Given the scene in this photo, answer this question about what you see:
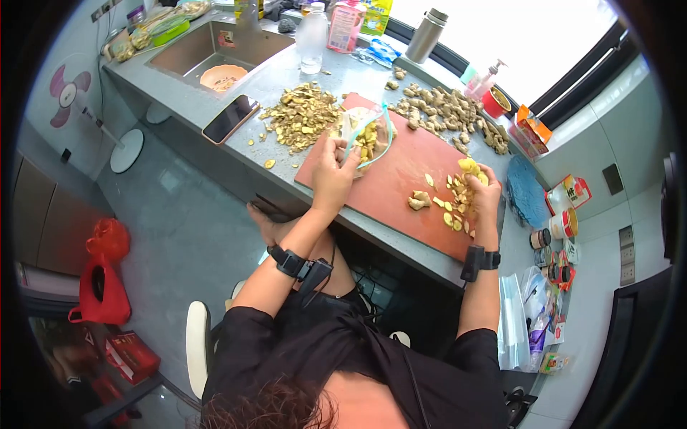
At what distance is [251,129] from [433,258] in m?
0.501

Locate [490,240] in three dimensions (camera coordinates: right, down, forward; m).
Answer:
(0.277, 0.059, 0.348)

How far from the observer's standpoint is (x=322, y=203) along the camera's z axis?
346 mm

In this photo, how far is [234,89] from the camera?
1.565 ft

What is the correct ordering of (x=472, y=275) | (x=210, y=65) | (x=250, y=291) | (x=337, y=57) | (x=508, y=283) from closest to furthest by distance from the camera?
1. (x=250, y=291)
2. (x=472, y=275)
3. (x=508, y=283)
4. (x=337, y=57)
5. (x=210, y=65)

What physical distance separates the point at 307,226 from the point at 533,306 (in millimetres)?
687

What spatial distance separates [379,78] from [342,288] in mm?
948

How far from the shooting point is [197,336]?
42.1 centimetres

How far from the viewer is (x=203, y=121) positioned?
1.390ft

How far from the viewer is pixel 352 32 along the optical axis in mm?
523

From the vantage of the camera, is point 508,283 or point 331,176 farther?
point 508,283

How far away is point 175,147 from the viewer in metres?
1.044

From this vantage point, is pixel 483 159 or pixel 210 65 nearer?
pixel 483 159

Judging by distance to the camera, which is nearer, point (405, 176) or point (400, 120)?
point (405, 176)

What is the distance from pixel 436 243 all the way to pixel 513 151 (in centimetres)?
58.3

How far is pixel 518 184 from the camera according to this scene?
0.604m

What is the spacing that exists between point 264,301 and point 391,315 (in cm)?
94.1

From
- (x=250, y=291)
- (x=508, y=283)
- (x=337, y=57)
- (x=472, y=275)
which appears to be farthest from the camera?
(x=337, y=57)

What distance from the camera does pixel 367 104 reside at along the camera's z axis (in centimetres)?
52.0

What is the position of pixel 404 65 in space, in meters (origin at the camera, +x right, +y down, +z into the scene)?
(0.210, -0.510, 0.632)

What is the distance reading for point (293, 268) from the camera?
32.8 centimetres

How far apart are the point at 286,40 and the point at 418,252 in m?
0.886

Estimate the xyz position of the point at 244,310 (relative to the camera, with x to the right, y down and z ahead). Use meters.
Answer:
(-0.155, 0.158, 0.291)
